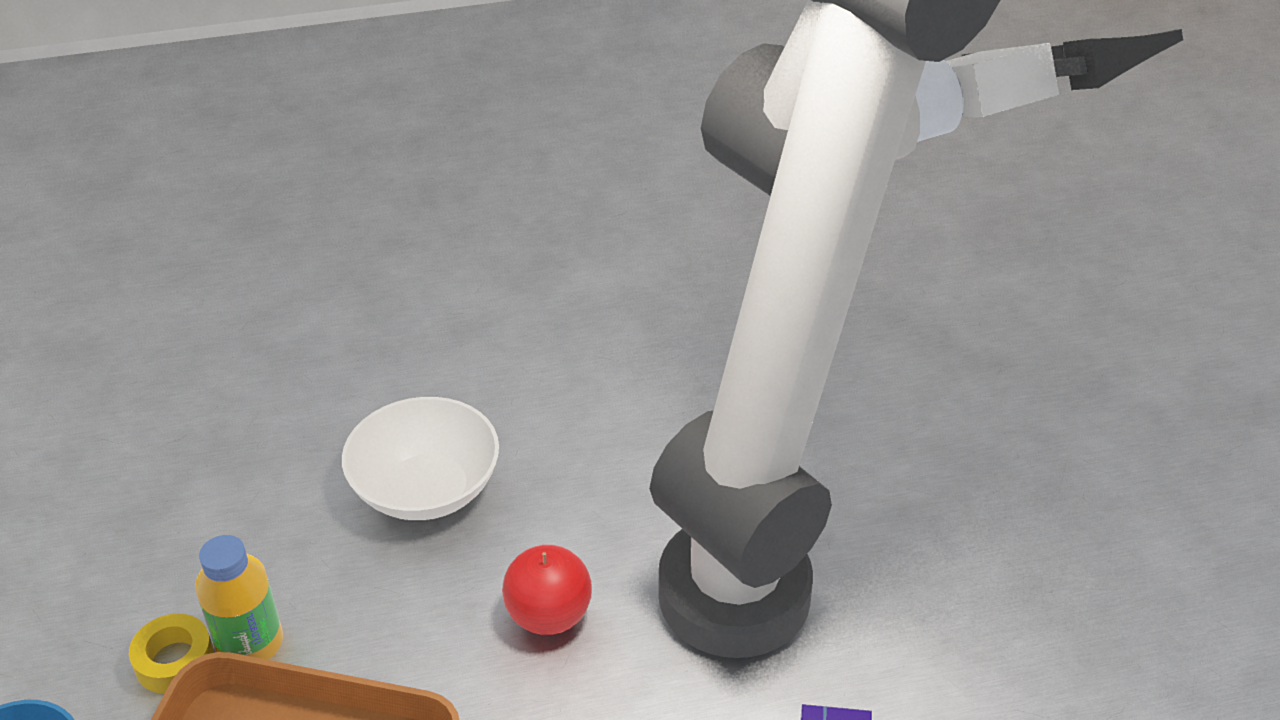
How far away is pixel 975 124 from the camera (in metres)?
1.54

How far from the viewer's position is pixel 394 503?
1.16 meters

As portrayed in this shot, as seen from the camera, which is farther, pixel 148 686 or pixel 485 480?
pixel 485 480

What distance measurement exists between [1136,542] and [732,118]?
47.4 centimetres

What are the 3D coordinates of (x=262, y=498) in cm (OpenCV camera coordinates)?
(-29.6, 10.9, 116.7)

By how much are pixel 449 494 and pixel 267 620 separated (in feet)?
0.61

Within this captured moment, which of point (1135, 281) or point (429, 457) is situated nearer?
point (429, 457)

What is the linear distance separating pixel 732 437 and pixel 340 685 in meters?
0.32

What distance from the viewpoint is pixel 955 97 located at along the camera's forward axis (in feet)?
3.13

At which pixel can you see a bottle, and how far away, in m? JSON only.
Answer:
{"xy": [237, 600], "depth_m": 1.004}

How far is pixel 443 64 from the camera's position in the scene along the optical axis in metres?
1.63

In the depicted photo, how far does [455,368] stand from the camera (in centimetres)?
127.4

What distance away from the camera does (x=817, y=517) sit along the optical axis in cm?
100.4

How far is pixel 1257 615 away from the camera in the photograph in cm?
107.7

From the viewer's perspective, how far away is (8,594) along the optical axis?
3.607 ft

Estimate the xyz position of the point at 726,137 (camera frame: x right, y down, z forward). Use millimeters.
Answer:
(54, -140, 936)

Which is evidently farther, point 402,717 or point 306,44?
point 306,44

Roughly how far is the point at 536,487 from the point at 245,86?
0.67m
